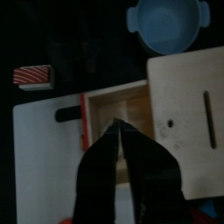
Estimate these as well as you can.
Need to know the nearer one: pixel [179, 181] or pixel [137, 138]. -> pixel [179, 181]
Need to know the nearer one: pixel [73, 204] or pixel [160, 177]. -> pixel [160, 177]
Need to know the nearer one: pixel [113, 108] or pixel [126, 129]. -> pixel [126, 129]
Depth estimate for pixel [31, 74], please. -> 12.2 in
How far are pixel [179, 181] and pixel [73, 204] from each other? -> 10.8 in
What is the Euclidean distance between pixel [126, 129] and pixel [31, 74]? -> 11.1 in
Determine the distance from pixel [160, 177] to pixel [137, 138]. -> 1.3 in
